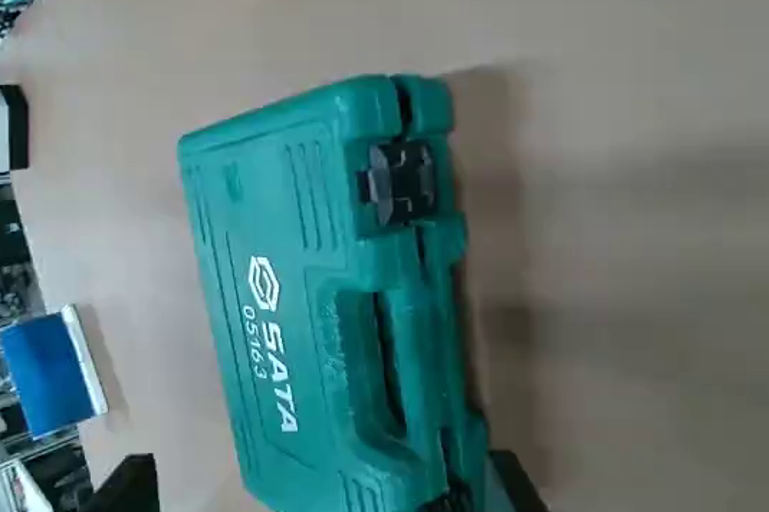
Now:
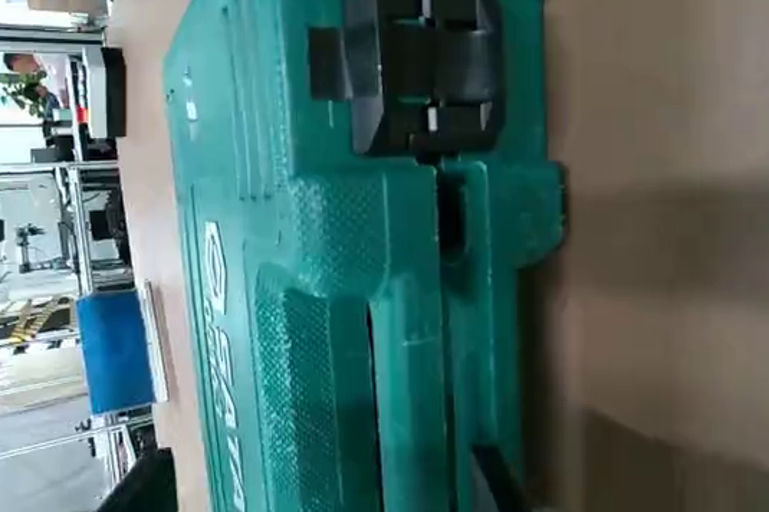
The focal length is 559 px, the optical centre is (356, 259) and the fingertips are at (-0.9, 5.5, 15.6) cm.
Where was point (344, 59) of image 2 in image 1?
[372, 184]
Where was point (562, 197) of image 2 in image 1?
[465, 230]
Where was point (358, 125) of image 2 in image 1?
[381, 213]
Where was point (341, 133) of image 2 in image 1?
[372, 216]
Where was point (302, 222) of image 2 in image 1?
[362, 259]
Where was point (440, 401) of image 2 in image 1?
[424, 334]
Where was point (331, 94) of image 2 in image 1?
[367, 199]
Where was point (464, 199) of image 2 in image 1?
[424, 238]
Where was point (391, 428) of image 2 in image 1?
[405, 349]
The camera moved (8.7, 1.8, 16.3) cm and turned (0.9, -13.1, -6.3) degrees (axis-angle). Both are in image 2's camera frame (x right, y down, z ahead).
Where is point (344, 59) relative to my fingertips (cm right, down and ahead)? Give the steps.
Match in image 1: (372, 184)
Lens distortion: small
Corrected for the turn = (372, 184) rotated by (-0.9, 13.1, 6.3) degrees = (511, 200)
Disparity in x = 511 - 344 = 167 px
Pixels from centre = 511 - 356 = 155 px
Depth = (focal length × move right - pixels from centre × move ahead) / disparity = (559 × 8.7 - 155 × 16.3) / 167 = (4863.3 - 2526.5) / 167 = 2336.8 / 167 = 14.0 cm
Right of the camera = (x - centre x) × depth / focal length = (344 - 356) × 14.0 / 559 = -0.3 cm
Down from the camera = (y - centre y) × depth / focal length = (59 - 259) × 14.0 / 559 = -5.0 cm
From the fingertips = (right, down, depth) - fingertips = (-0.3, -5.0, 14.0) - (-0.9, 5.5, 15.6) = (0.6, -10.5, -1.6) cm
Between the fingers? no
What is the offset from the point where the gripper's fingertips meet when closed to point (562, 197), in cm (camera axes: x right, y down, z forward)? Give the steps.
Match in image 1: (465, 230)
Lens distortion: small
Corrected for the turn = (465, 230) rotated by (-0.9, 13.1, 6.3) degrees = (608, 257)
Disparity in y = 257 - 197 = 60 px
Pixels from centre = 257 - 259 = -2 px
Depth = (focal length × move down - pixels from centre × move ahead) / disparity = (559 × 1.8 - (-2) × 16.3) / 60 = (1006.2 - (-32.6)) / 60 = 1038.8 / 60 = 17.3 cm
Right of the camera = (x - centre x) × depth / focal length = (562 - 356) × 17.3 / 559 = 6.4 cm
Down from the camera = (y - centre y) × depth / focal length = (197 - 259) × 17.3 / 559 = -1.9 cm
From the fingertips = (right, down, depth) - fingertips = (6.4, -1.9, 17.3) - (-0.9, 5.5, 15.6) = (7.3, -7.4, 1.7) cm
Between the fingers? no
